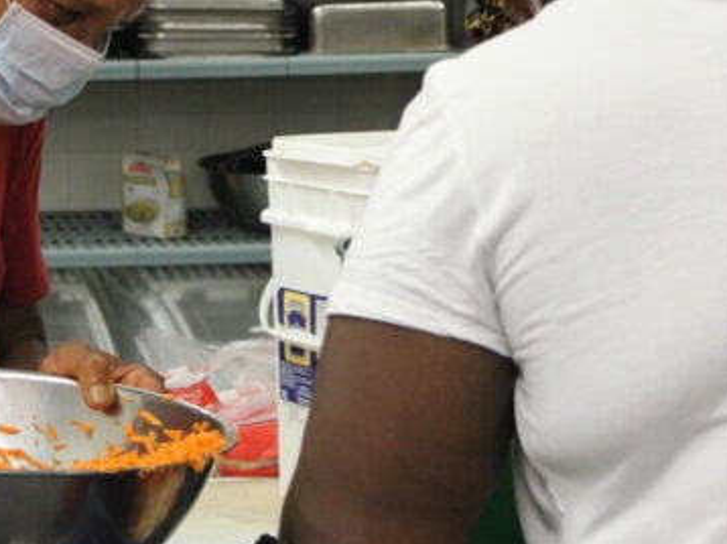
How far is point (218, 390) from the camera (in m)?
2.959
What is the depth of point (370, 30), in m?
5.215
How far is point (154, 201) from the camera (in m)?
5.227
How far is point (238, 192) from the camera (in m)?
5.285
